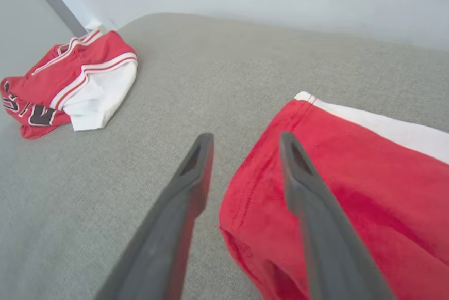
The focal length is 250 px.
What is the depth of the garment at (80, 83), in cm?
36.9
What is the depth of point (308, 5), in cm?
50.8
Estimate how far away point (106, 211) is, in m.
0.27
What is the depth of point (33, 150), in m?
0.36
